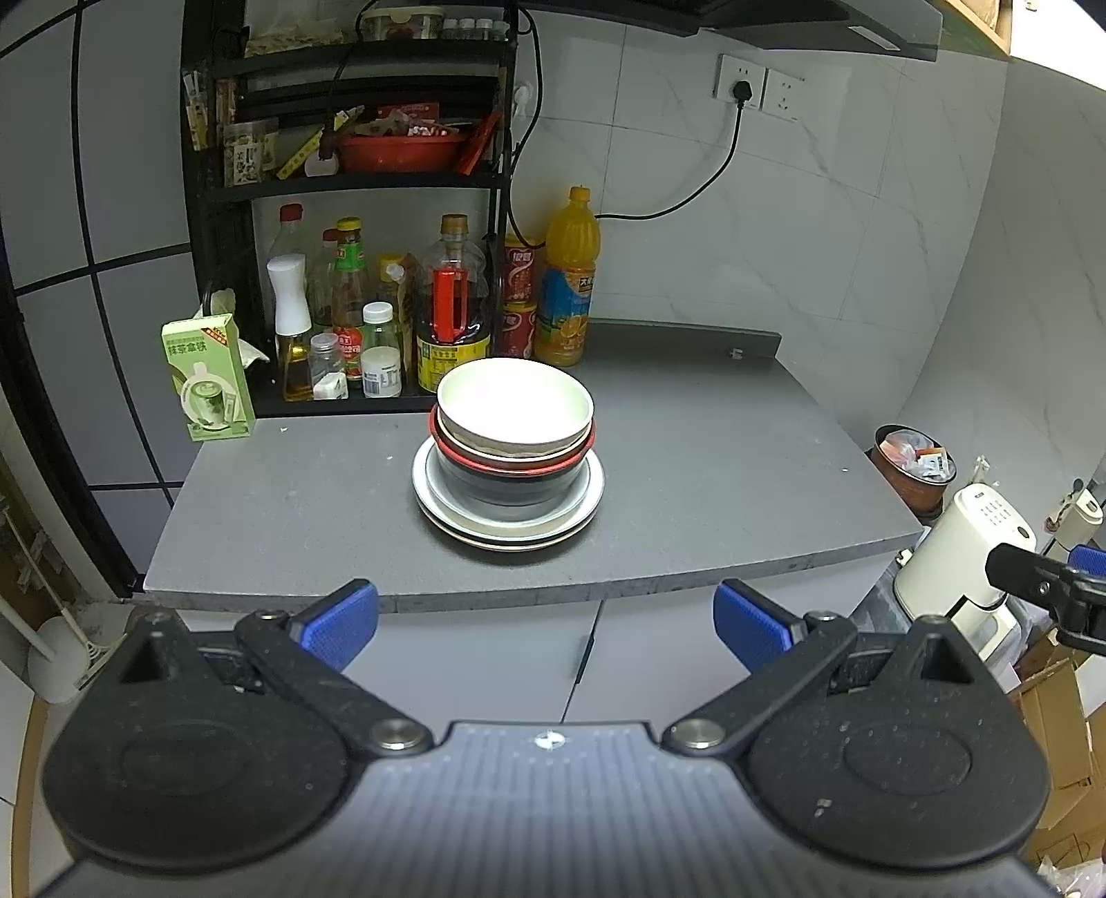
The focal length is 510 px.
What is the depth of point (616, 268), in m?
0.81
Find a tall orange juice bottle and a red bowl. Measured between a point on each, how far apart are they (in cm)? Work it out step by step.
Tall orange juice bottle: pixel (574, 228), depth ≈ 67.8 cm
Red bowl: pixel (363, 154), depth ≈ 49.8 cm
Difference in the image plane ≈ 25.6 cm
Depth difference = 67.8 − 49.8 = 18.0 cm
Distance = √(difference in the image plane² + depth difference²) = √(25.6² + 18.0²) = 31.3 cm
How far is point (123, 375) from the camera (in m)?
0.74
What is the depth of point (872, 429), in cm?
120.2
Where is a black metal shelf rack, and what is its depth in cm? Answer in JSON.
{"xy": [220, 213], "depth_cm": 54.6}
